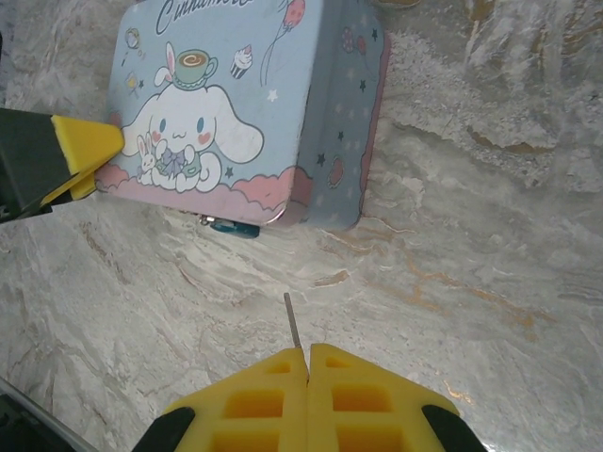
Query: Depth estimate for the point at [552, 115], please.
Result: Approx. 16.8 centimetres
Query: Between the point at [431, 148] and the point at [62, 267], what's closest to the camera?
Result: The point at [431, 148]
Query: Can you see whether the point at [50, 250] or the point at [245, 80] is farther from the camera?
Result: The point at [50, 250]
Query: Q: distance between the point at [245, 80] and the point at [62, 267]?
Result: Approx. 38.1 centimetres
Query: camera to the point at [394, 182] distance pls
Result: Approx. 20.9 centimetres
